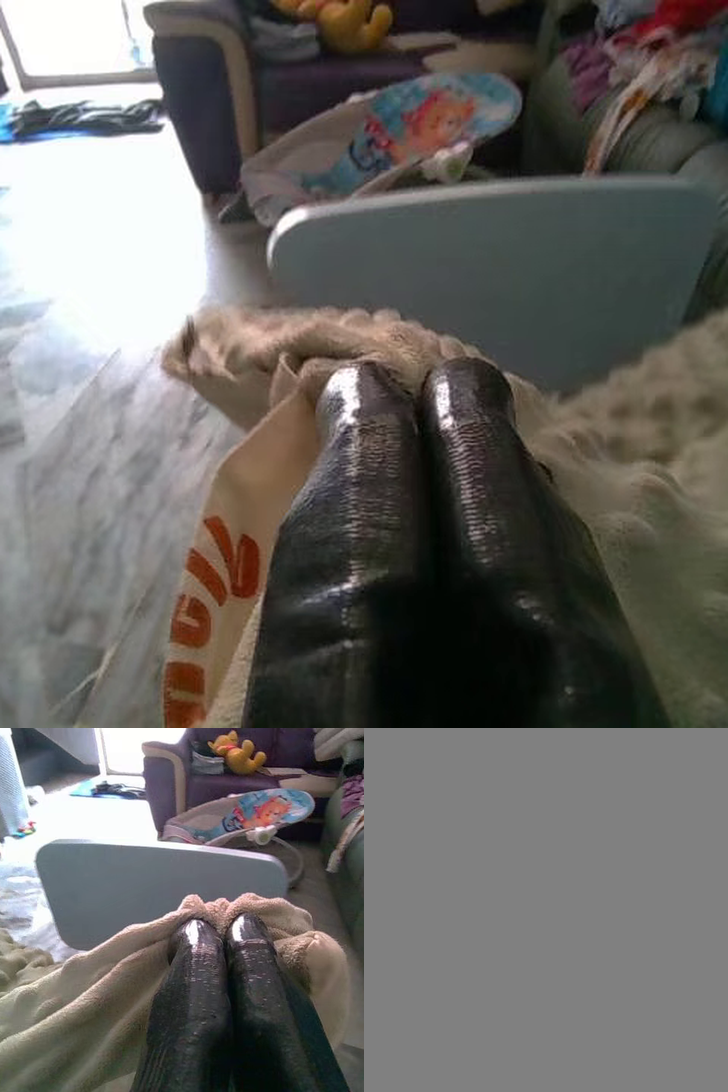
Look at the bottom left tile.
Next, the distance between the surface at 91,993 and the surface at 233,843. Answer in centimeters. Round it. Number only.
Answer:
124
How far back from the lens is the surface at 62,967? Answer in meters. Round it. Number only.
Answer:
0.12
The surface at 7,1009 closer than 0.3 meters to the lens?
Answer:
Yes.
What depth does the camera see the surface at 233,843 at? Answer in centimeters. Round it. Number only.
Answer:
128
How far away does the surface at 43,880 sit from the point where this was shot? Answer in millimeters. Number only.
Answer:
481
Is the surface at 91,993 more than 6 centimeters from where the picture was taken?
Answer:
Yes.
